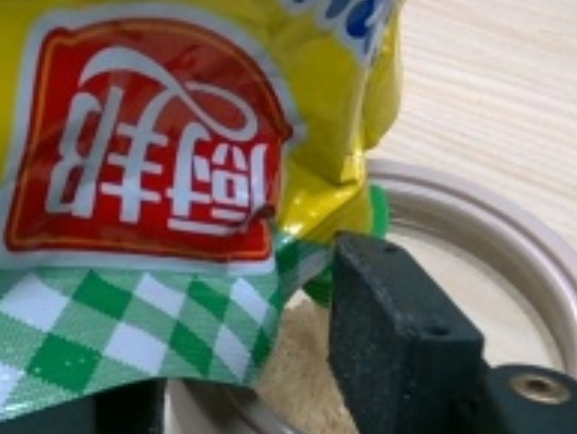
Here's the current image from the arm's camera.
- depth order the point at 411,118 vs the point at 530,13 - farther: The point at 530,13
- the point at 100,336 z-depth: 3 in
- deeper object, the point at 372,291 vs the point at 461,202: The point at 461,202
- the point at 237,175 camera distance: 4 in
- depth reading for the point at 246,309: 4 in
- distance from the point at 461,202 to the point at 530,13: 13 in
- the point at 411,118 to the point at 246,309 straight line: 10 in
